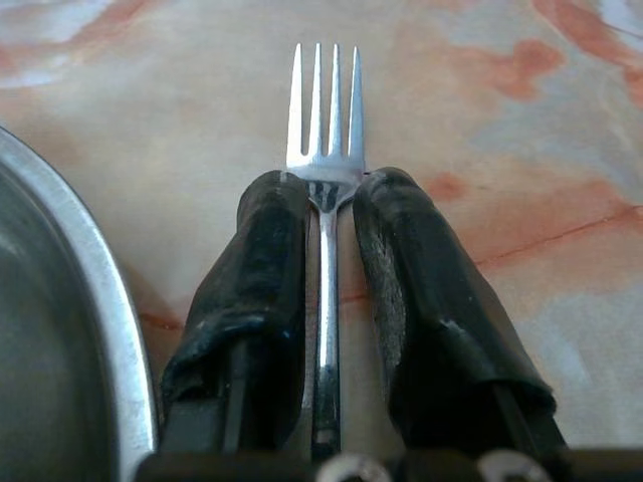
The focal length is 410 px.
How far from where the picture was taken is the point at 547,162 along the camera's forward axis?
5.16 inches

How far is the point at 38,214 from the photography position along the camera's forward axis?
88 millimetres

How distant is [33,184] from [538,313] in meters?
0.123

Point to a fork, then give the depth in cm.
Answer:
(326,173), 12.7 cm

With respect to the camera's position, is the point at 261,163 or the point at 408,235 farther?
the point at 261,163

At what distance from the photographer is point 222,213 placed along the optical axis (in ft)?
0.364

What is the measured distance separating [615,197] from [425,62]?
0.080 m

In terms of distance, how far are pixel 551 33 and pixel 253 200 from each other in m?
0.156

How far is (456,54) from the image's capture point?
6.27 inches

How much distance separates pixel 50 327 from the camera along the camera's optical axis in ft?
0.289

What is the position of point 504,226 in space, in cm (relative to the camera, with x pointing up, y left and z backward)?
(0.4, -5.3, -11.6)

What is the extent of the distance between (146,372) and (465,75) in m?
0.146

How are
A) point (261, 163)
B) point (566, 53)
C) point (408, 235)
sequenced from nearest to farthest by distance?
point (408, 235) → point (261, 163) → point (566, 53)

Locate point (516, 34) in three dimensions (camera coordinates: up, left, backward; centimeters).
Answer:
(8.7, -8.4, -17.0)

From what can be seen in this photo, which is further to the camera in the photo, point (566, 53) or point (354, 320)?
point (566, 53)

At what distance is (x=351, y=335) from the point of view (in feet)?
0.305

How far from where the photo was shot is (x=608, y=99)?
151 millimetres

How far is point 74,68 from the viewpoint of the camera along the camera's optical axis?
0.142 meters
